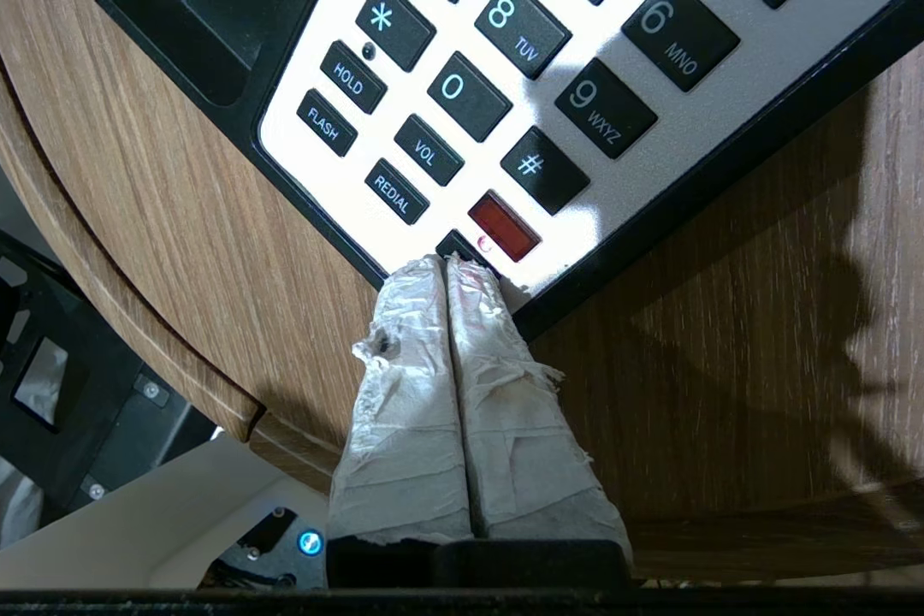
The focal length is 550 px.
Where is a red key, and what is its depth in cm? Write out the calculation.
Position in the image: (503, 227)
Edges: (479, 201), (529, 252)
Span in the image = sqrt((529 - 479)^2 + (252 - 201)^2) = 71 px
Physical span: about 1.5 cm
Depth = focal length * physical span / span in the image = 550 * 1.5 / 71 = 11.6 cm
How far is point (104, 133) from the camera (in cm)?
19.8
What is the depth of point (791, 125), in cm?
8.4
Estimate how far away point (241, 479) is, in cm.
30.2
